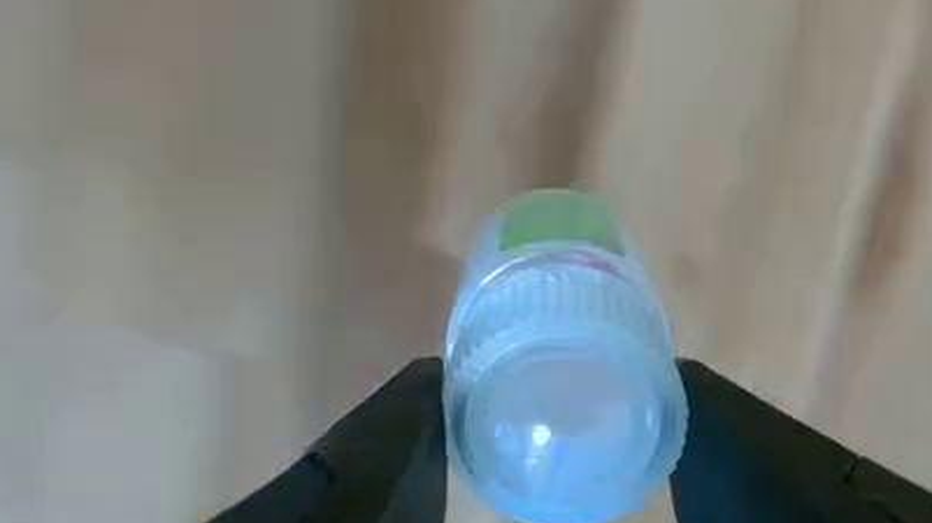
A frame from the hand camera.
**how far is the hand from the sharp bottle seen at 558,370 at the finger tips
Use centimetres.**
2 centimetres

